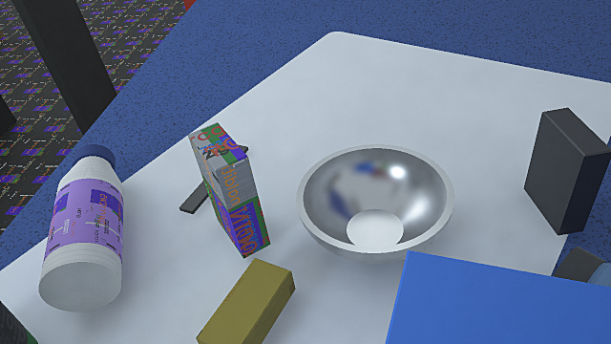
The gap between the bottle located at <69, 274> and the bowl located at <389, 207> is 11.1 cm.
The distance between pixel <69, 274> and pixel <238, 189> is 10.5 cm.
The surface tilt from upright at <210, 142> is 90 deg.
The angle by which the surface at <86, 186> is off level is 18 deg.
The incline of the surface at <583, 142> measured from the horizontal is 0 deg.
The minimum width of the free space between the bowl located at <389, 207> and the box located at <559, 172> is 5.8 cm.
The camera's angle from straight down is 50 deg.
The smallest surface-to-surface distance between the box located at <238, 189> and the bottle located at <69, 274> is 6.0 cm.
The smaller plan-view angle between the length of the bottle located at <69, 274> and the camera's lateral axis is 74 deg.
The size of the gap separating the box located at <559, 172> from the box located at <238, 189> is 17.3 cm.
